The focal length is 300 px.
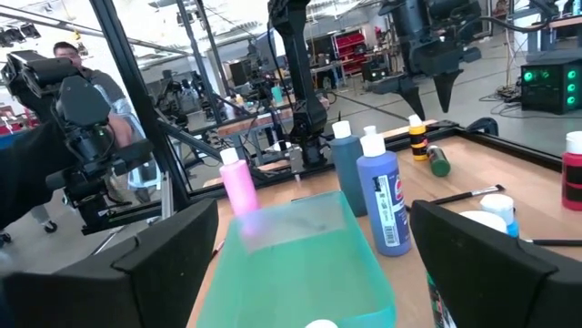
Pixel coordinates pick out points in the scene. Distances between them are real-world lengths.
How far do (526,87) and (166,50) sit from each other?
4.40m

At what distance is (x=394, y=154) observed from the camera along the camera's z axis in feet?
1.20

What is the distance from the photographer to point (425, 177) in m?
0.58

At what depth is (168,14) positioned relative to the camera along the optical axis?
4.04 m

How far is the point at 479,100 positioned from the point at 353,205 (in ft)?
13.39

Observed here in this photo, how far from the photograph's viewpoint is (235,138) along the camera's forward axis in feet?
6.64

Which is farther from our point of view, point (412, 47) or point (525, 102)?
point (525, 102)

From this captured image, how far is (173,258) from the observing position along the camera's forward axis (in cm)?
7.4

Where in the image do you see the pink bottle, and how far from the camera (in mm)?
[238, 180], 512 mm

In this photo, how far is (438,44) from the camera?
475 millimetres

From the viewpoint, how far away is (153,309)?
66mm

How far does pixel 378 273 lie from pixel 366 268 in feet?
0.34

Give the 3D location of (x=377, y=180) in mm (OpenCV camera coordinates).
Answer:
(107, 23, 359)

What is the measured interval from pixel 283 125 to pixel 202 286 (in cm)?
167.7

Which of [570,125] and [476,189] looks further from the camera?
[570,125]

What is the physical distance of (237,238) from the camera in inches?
18.05

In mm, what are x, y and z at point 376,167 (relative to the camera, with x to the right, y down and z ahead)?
(105, 7, 355)

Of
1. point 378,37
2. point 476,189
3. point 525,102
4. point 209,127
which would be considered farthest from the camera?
point 378,37
